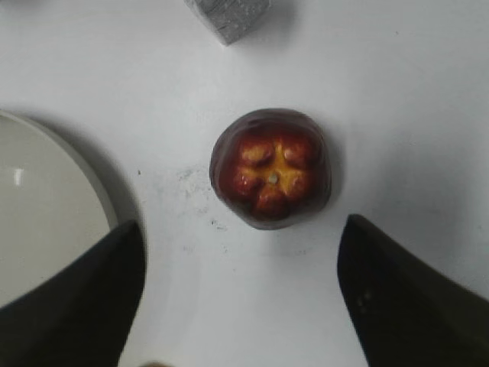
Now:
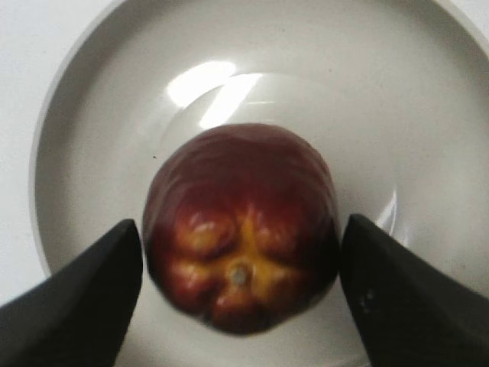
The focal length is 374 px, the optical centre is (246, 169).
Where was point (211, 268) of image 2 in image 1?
moved
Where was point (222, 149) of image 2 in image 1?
moved
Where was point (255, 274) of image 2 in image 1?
moved
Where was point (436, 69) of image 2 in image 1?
[47, 162]
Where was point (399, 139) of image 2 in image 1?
[55, 206]
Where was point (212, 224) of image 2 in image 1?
moved
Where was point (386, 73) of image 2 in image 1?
[29, 173]
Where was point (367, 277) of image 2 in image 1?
on the gripper
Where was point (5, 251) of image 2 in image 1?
out of view
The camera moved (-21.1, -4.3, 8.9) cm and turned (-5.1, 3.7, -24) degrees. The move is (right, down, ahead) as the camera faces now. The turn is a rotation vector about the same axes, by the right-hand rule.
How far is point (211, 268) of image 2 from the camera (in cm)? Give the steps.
Same point in image 1: it moved, so can't triangulate
Depth by eye ≈ 9.4 cm
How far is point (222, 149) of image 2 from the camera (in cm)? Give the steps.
Same point in image 1: it moved, so can't triangulate
Depth by eye ≈ 11.2 cm
